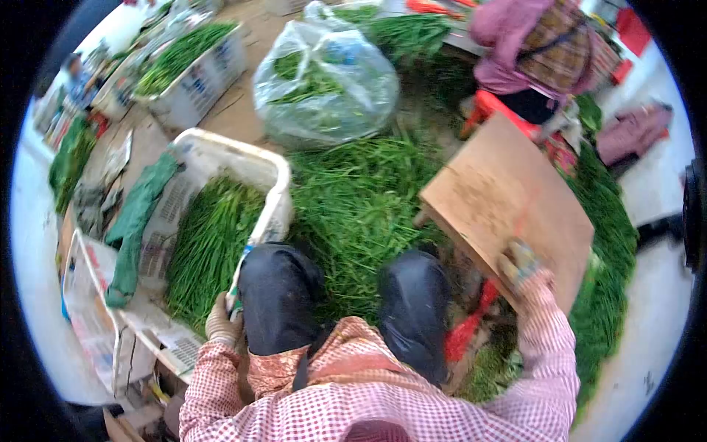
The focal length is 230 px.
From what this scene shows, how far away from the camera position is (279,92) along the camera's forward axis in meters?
0.641

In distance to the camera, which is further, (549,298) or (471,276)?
(471,276)

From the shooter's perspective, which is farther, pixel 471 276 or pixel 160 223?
pixel 471 276

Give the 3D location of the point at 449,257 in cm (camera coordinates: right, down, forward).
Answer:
(37.5, 16.8, 84.3)

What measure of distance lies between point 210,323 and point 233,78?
1331mm

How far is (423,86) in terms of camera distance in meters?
1.040

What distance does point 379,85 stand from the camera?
68.1 cm

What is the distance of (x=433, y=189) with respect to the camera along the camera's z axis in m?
0.471

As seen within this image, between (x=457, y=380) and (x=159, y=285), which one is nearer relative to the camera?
(x=159, y=285)

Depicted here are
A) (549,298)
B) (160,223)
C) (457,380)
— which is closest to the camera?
(549,298)

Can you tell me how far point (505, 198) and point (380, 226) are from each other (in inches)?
15.35

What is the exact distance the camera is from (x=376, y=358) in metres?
0.321

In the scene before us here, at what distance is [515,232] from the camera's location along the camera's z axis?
47.0 cm

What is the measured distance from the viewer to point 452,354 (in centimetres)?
71.9

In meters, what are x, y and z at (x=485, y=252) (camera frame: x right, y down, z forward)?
(0.288, 0.081, 0.440)

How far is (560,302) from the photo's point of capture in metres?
0.437

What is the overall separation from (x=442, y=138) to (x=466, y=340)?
91.4 centimetres

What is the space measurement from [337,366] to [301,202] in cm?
61.4

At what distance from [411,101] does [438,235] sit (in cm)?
69.8

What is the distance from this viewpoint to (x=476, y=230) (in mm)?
458

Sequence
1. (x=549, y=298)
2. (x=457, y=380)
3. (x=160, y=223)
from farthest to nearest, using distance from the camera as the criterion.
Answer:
1. (x=457, y=380)
2. (x=160, y=223)
3. (x=549, y=298)

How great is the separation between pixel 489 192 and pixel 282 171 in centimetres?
51.4

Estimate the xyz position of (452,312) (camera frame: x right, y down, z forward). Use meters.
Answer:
(0.387, 0.383, 0.783)
